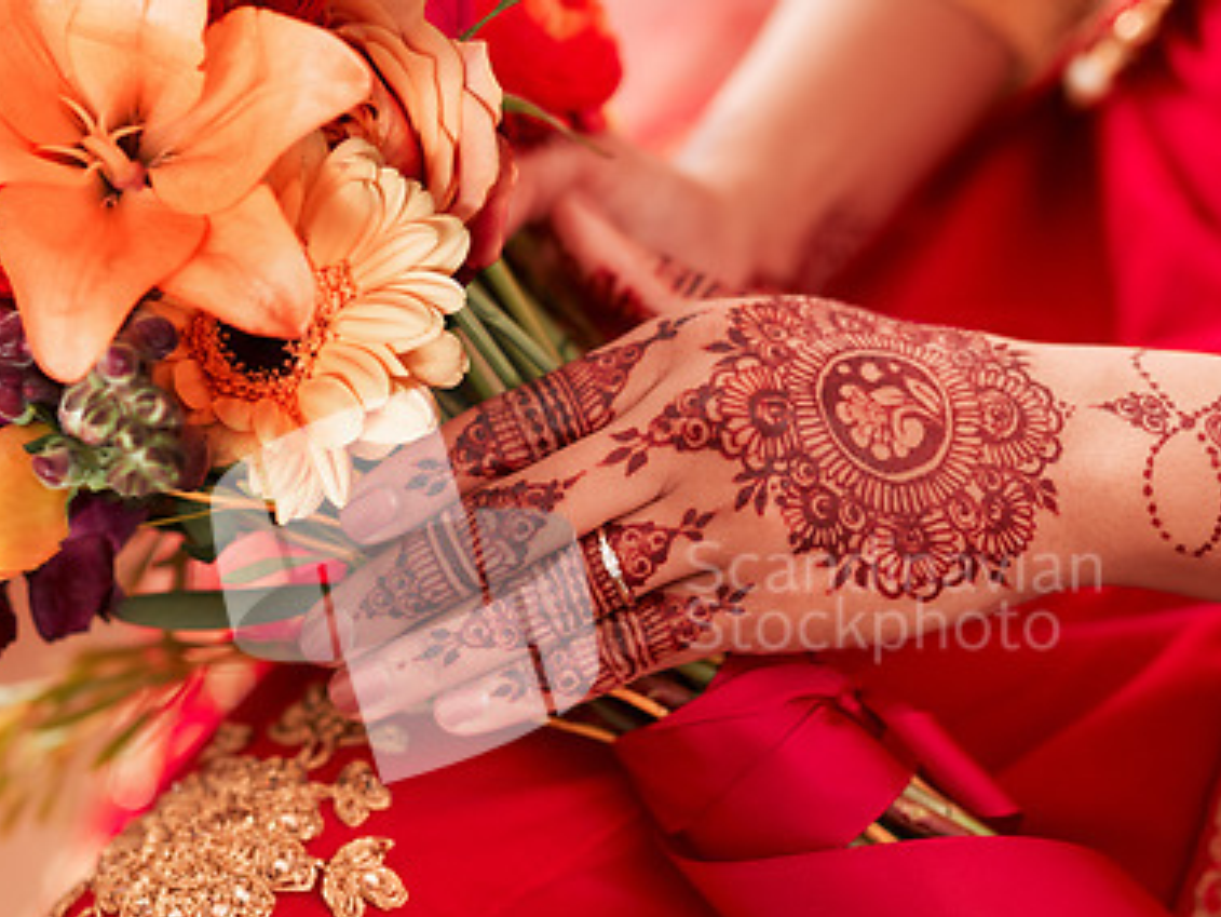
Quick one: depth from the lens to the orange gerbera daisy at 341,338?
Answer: 38.1 cm
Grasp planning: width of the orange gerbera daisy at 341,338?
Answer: 7.5 cm
